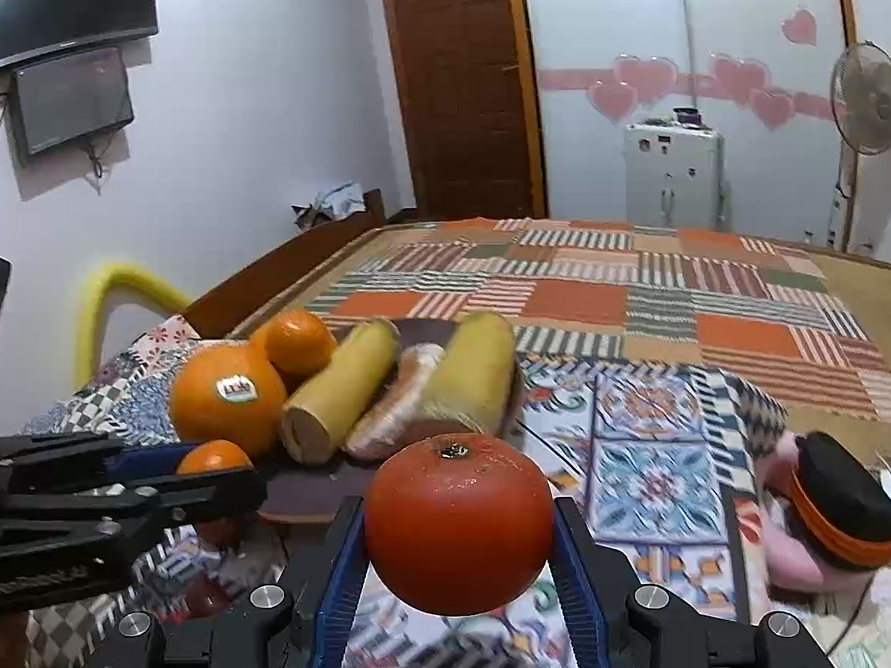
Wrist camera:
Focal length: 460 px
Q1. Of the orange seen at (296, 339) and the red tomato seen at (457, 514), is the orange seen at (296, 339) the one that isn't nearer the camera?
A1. yes

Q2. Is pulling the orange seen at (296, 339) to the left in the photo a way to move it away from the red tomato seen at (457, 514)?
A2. yes

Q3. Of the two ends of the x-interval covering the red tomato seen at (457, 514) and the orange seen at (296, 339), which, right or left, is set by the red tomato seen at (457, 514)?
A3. right

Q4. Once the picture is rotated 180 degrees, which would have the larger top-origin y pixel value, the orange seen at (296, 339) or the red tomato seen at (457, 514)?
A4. the orange

